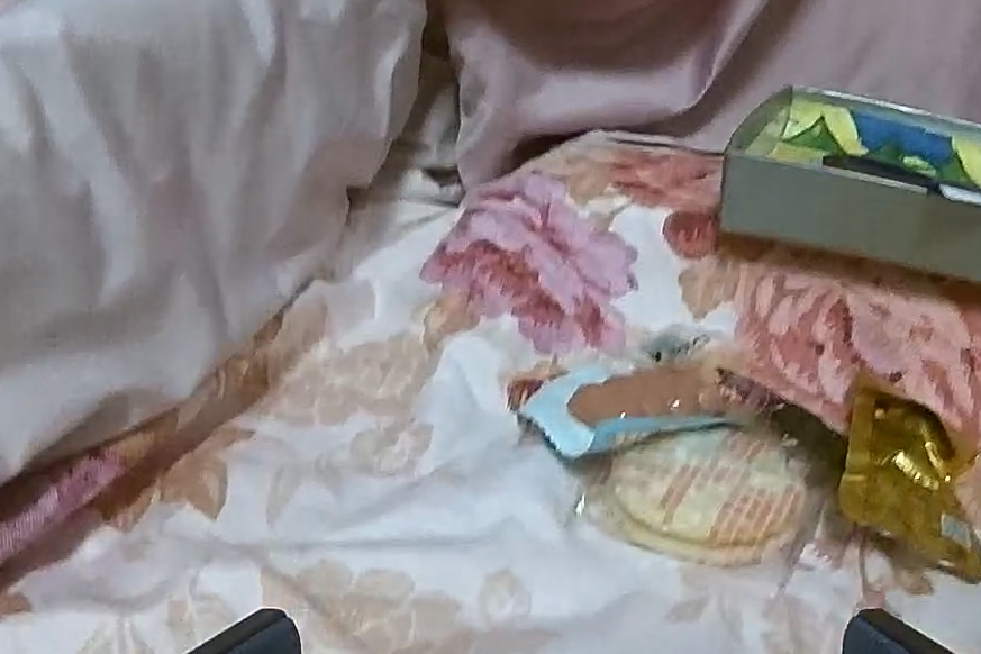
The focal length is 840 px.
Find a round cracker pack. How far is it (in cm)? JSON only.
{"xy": [704, 501], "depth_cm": 27.0}
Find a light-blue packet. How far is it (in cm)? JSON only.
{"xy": [630, 411], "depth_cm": 29.6}
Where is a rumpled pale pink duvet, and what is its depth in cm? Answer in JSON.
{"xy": [1, 203], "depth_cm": 20.3}
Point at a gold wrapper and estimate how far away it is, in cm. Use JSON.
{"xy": [906, 479], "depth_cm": 28.2}
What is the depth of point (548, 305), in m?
0.370
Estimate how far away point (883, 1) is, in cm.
55.8
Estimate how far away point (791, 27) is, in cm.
58.0
